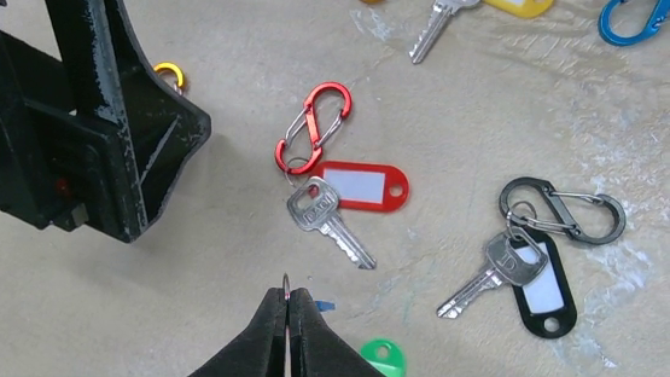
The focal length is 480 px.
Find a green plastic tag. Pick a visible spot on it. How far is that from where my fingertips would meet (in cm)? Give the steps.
Where the fingertips would meet: pixel (288, 298), depth ≈ 15.0 cm
Green plastic tag: pixel (382, 353), depth ≈ 22.1 cm
Ahead = object depth - fingertip depth = 22.1 - 15.0 = 7.1 cm
Right of the fingertips ≈ 4.3 cm
Down from the fingertips ≈ 3.3 cm
Total distance = sqrt(ahead^2 + right^2 + down^2) = sqrt(7.1^2 + 4.3^2 + 3.3^2) = 8.9 cm
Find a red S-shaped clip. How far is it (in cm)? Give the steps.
Position in the image: (306, 117)
Edges: (285, 172), (341, 84)
Apparent span = sqrt((341 - 285)^2 + (172 - 84)^2) = 104 px
Real span ≈ 5.1 cm
Distance from the camera = focal length * real span / apparent span = 480 * 5.1 / 104 = 23.5 cm
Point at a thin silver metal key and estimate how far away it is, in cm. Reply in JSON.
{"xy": [314, 202], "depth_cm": 23.3}
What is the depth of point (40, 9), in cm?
28.7
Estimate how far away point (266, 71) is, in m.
0.25
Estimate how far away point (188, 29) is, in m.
0.26
